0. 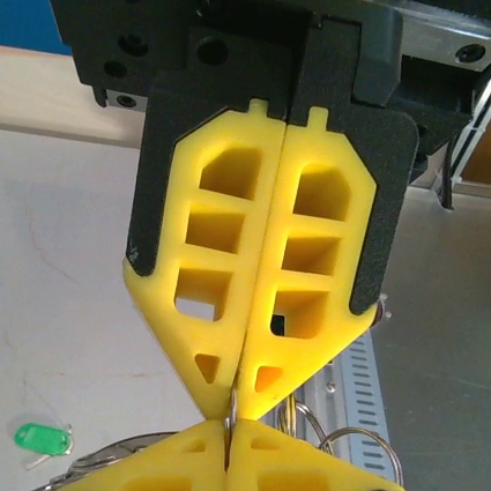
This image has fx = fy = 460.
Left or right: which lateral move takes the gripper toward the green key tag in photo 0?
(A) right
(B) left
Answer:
B
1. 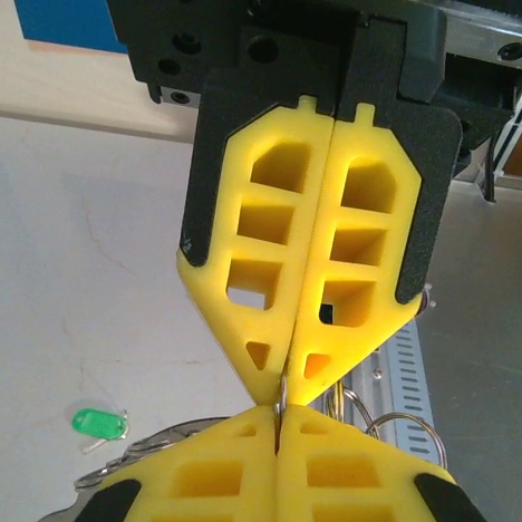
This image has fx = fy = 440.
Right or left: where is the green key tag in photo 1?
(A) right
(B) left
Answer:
B
